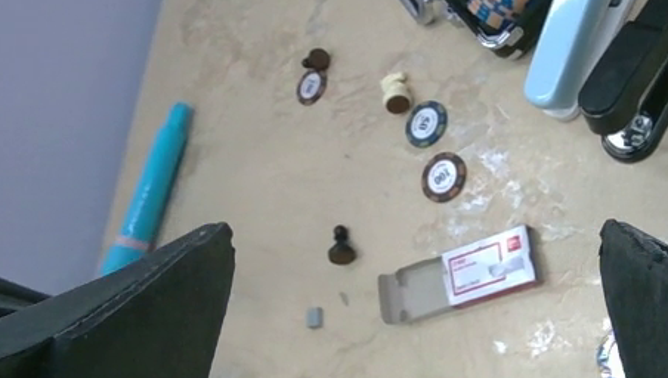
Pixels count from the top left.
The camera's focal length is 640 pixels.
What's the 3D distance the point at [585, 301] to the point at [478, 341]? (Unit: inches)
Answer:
3.2 inches.
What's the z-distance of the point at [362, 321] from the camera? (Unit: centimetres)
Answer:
50.7 centimetres.
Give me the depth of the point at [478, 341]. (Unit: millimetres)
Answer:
428 millimetres.
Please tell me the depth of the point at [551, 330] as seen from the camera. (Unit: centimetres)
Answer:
39.2 centimetres.
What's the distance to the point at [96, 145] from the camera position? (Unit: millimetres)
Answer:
924 millimetres.
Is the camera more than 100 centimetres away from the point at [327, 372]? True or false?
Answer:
False.
